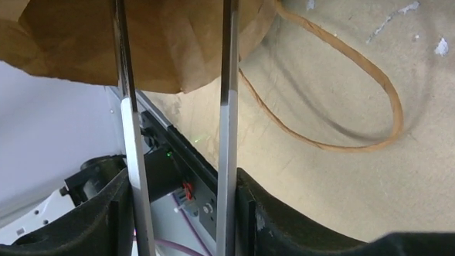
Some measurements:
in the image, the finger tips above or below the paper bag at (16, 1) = Below.
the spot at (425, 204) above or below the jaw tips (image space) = Below.
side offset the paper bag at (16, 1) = 7.3 cm to the left.
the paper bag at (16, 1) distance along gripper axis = 5.6 cm.
